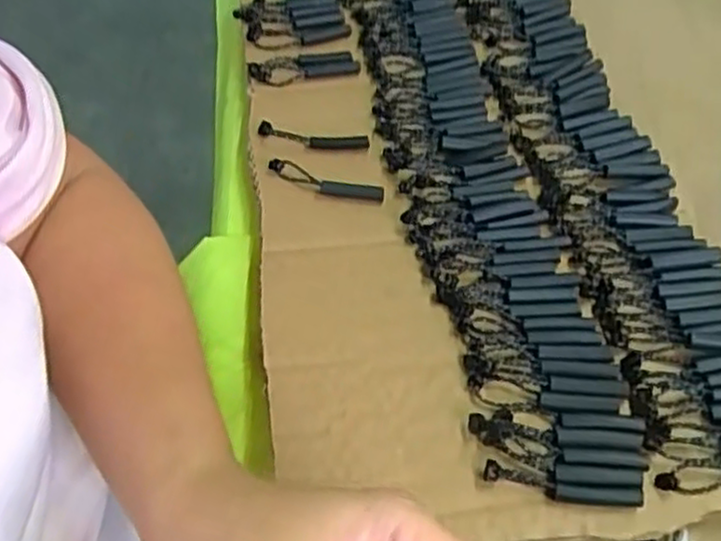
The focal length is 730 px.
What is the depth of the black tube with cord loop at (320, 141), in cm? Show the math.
Edges: (257, 130), (369, 146)
Actual size ≈ 7.2 cm
Size in the image = √((369 − 257)² + (146 − 130)²) = 113 px
Distance = focal length × actual size / size in the image = 730 × 7.2 / 113 = 46.5 cm
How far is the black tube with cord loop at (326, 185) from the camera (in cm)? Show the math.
Edges: (267, 166), (383, 199)
Actual size ≈ 7.3 cm
Size in the image = √((383 − 267)² + (199 − 166)²) = 121 px
Distance = focal length × actual size / size in the image = 730 × 7.3 / 121 = 44.0 cm
